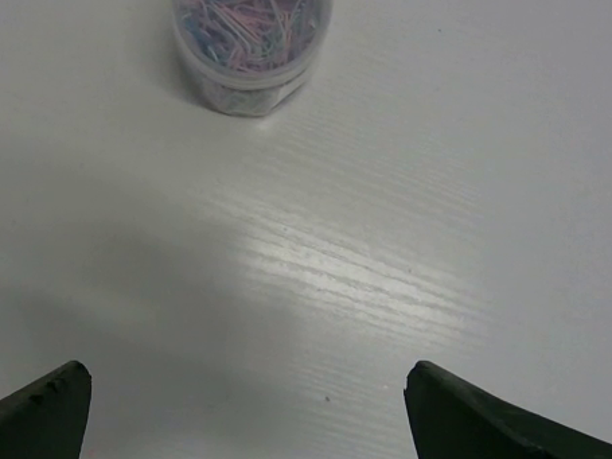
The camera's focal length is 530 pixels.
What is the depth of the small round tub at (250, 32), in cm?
19.1
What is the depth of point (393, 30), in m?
0.24
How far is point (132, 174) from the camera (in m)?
0.24
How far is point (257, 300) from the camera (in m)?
0.25
